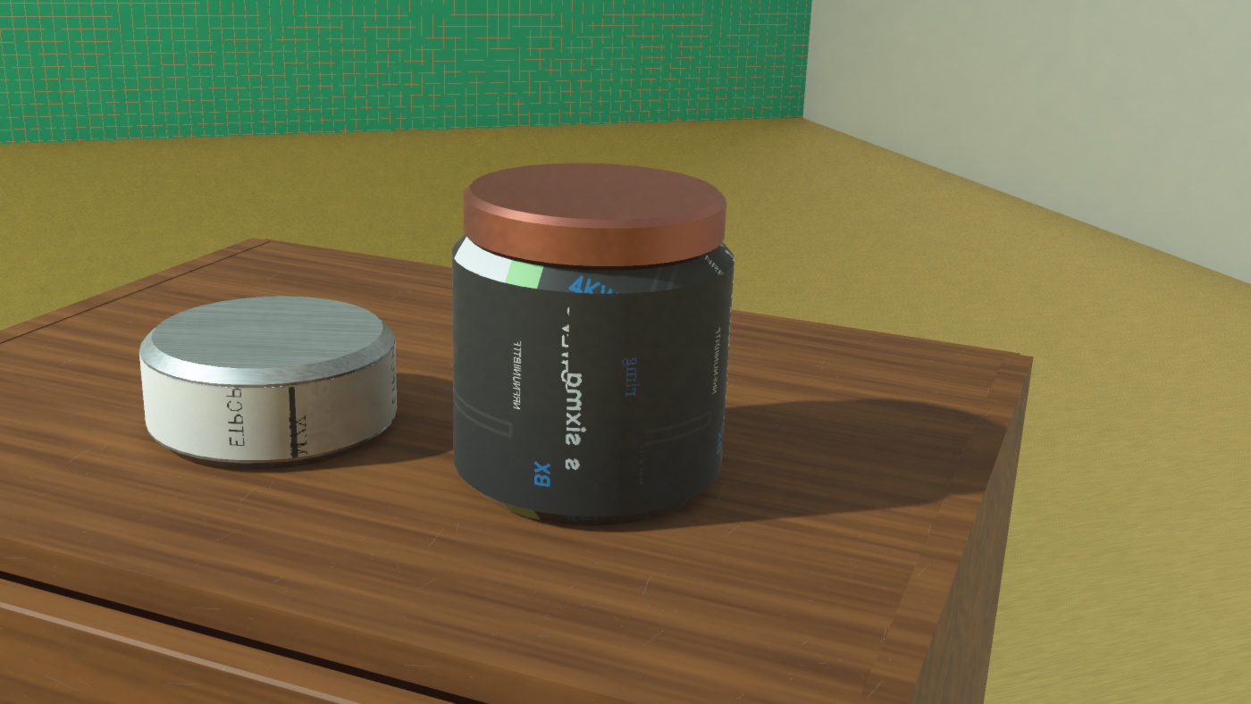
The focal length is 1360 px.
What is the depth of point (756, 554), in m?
0.400
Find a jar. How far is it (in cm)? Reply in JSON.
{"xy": [591, 340], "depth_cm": 38.8}
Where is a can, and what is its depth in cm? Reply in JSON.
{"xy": [269, 381], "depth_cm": 43.1}
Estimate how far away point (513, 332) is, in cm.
39.3
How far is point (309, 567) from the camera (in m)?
0.383
